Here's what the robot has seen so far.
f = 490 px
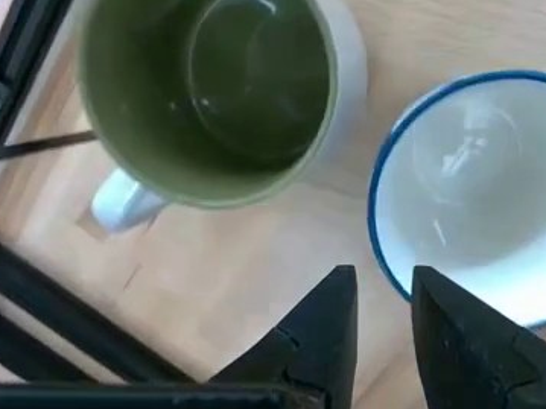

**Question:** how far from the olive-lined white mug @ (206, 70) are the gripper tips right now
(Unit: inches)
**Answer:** 7.4 in

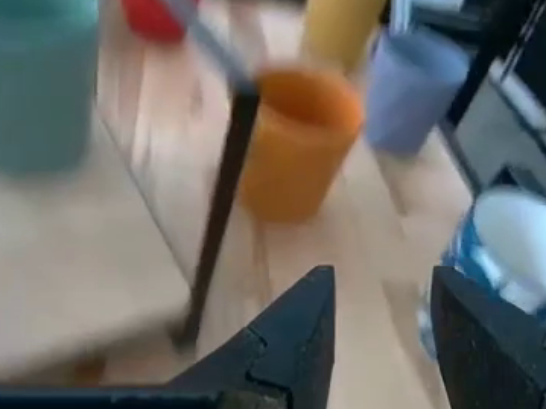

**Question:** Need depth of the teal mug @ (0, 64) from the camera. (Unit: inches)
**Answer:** 8.9 in

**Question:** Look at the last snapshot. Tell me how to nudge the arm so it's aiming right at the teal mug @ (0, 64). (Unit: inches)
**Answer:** 6.7 in to the left, 1.5 in up

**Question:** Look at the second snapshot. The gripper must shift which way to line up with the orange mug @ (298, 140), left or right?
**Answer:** left

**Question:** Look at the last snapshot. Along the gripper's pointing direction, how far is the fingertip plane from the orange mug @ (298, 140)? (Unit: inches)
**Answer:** 8.6 in

